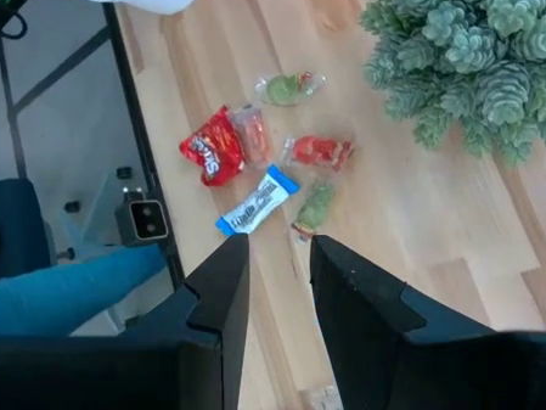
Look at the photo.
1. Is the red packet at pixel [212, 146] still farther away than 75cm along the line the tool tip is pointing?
no
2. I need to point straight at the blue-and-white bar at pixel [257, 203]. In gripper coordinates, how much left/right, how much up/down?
0.6cm left, then 9.1cm down
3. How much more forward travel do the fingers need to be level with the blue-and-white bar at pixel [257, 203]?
25.6cm
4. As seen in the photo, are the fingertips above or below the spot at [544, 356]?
above
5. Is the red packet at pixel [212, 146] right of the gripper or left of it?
left
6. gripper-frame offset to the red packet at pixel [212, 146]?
5.2cm left, then 4.7cm down, then 30.1cm forward
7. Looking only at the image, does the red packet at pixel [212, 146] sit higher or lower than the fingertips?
higher
